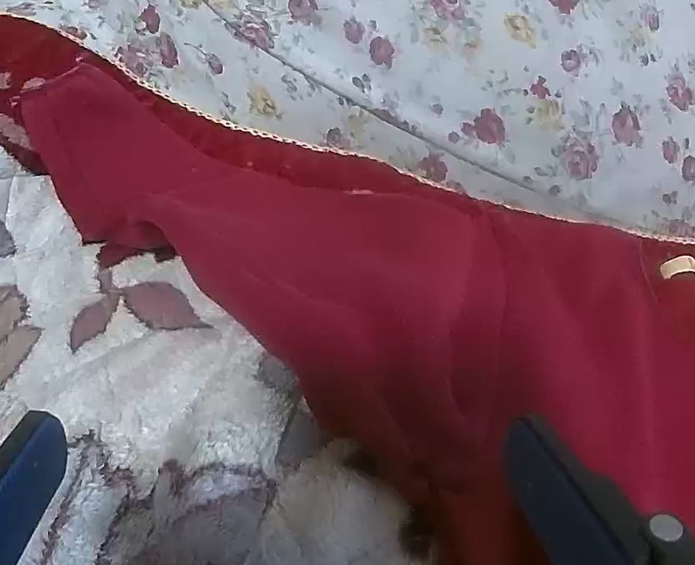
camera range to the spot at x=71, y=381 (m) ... 0.215
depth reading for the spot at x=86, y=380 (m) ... 0.216
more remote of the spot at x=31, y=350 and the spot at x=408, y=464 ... spot at x=31, y=350
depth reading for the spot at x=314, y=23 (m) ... 0.356
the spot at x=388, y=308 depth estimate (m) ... 0.197
